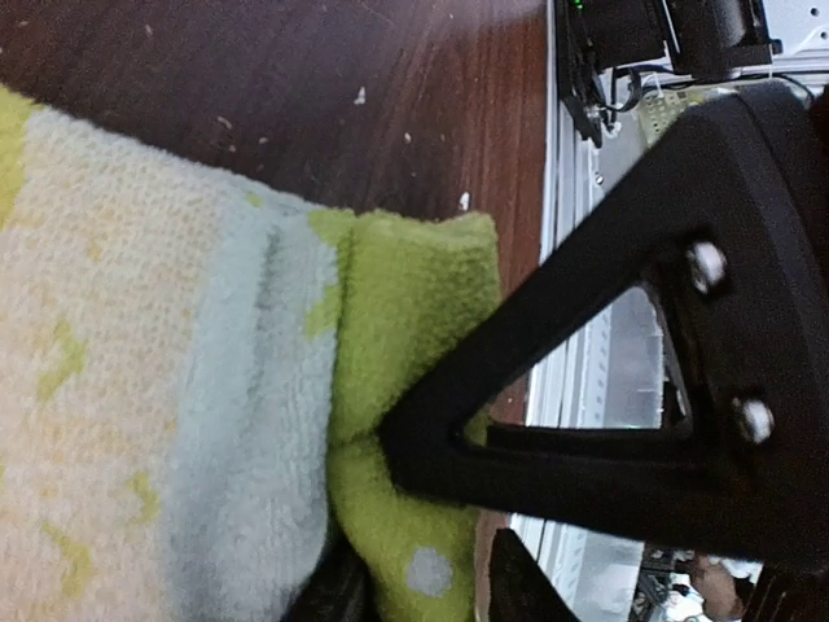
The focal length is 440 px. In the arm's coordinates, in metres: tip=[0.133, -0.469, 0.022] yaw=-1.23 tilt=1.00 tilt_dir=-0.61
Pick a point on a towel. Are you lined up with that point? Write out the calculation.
Towel: at (211, 331)
Going straight down, the gripper lands at: (379, 533)
Offset right in the picture ≈ -0.052 m
Offset up in the picture ≈ 0.048 m
Picture right, in the arm's axes = (cos(yaw), sin(yaw)) = (cos(-1.23), sin(-1.23)) = (0.334, -0.942)
Picture up, in the arm's axes = (-sin(yaw), cos(yaw)) = (0.942, 0.334)
Move = offset right * picture right + offset up * picture up = -0.052 * (0.334, -0.942) + 0.048 * (0.942, 0.334) = (0.028, 0.065) m
New position = tip + move = (0.133, -0.469) + (0.028, 0.065) = (0.161, -0.404) m
Distance to move = sqrt(0.028^2 + 0.065^2) = 0.071 m
Lined up (within 0.02 m)? 0.071 >= 0.02, so no
